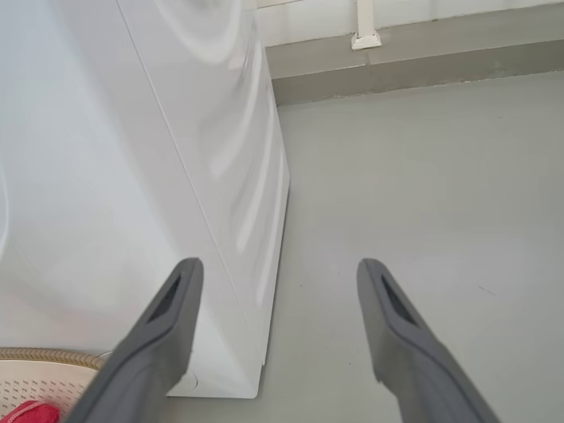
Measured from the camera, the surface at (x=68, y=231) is 22.7 cm away.
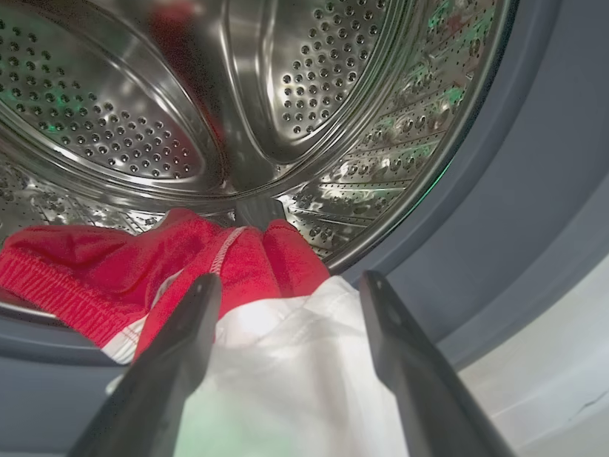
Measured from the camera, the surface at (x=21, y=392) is 17.4 cm away.
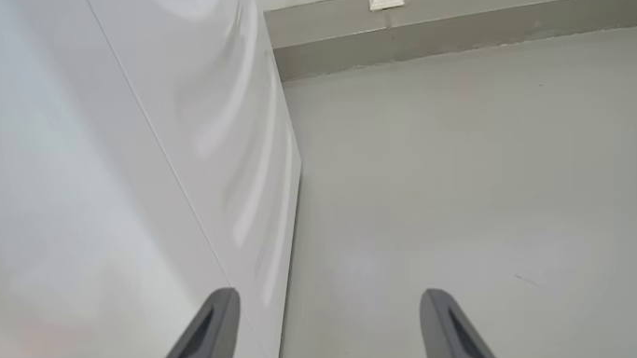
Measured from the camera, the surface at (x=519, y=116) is 64.7 cm away.
